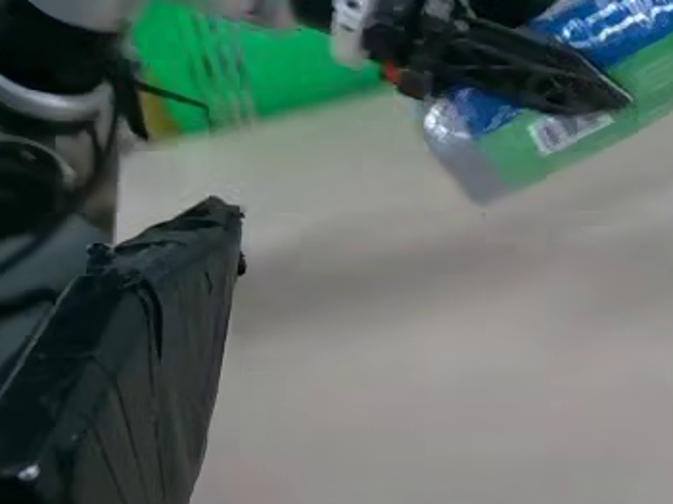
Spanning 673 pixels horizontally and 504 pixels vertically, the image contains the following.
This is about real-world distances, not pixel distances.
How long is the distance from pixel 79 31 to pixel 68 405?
30.7 cm

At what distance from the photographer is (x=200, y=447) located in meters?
0.087

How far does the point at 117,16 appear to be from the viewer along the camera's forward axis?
13.08 inches

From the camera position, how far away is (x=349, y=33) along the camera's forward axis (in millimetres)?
303

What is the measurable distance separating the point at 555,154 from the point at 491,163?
28 millimetres

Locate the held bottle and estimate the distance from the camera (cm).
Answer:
(618, 48), 28.8 cm

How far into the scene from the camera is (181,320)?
8.0cm

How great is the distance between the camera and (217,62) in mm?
617

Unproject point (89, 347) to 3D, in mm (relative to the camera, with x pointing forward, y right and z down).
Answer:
(66, -20, 8)

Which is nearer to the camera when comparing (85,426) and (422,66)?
(85,426)

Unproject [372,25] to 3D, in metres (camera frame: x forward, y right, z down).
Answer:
(0.299, 0.015, -0.091)

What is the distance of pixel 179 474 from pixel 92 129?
329mm

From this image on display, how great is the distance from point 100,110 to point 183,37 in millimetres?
245

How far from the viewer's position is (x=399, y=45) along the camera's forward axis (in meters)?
0.301

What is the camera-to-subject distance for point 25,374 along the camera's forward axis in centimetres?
6.4

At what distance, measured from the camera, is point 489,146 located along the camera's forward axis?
0.318 meters
